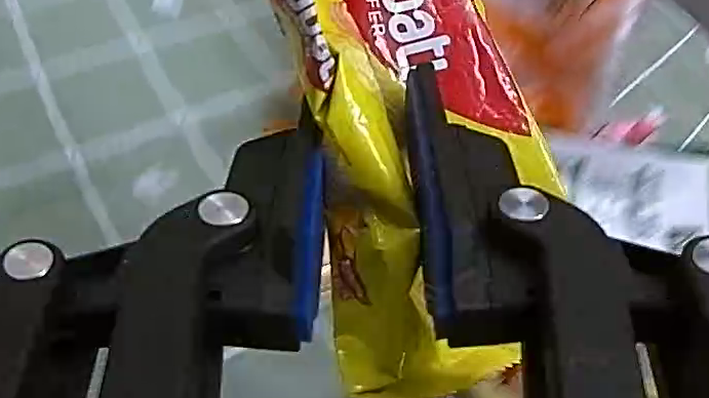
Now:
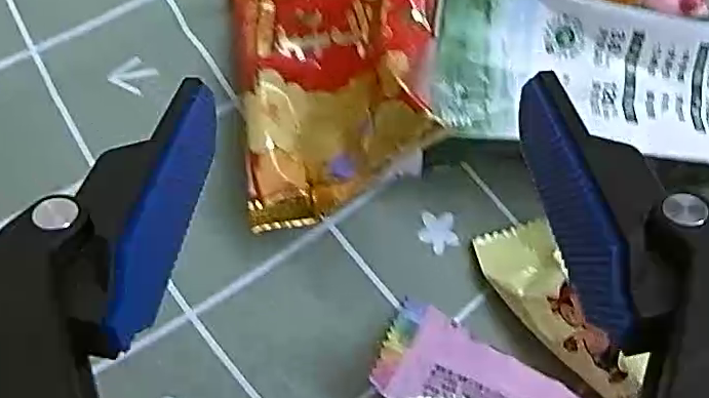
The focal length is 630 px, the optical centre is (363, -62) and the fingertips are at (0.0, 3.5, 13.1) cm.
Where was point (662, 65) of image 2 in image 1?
[602, 186]
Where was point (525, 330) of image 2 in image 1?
out of view
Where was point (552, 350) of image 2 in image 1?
out of view
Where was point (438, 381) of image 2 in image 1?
out of view
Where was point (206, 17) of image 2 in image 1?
[220, 137]
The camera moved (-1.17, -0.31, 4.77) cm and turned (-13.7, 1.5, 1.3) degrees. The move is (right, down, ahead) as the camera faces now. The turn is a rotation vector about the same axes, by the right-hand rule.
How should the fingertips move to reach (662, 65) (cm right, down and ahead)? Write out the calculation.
In image 1: (602, 186)
Lens distortion: large, but it has little effect on this depth
Without the rotation = (602, 186) rotated by (13.7, -1.5, -1.3) degrees = (573, 18)
Shift in x = 573 - 662 = -89 px
Pixels from centre = 573 - 363 = 210 px
Depth = (focal length × move right - pixels from centre × move ahead) / shift = (630 × (-1.17) - 210 × 4.77) / (-89) = (-737.1 - 1001.7) / (-89) = -1738.8 / (-89) = 19.5 cm
Right of the camera ≈ 10.2 cm
Down from the camera ≈ 4.4 cm
From the fingertips = (right, down, depth) - fingertips = (10.2, 4.4, 19.5) - (0.0, 3.5, 13.1) = (10.2, 0.9, 6.4) cm
If I closed now, would that point be between the fingertips? no
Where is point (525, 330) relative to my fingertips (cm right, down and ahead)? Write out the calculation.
In image 1: out of view, so can't triangulate
Estimated depth ≈ 16.5 cm
Right of the camera ≈ 5.1 cm
Down from the camera ≈ 12.3 cm
From the fingertips = (right, down, depth) - fingertips = (5.1, 12.3, 16.5) - (0.0, 3.5, 13.1) = (5.1, 8.8, 3.4) cm
If I closed now, would that point be between the fingertips? no
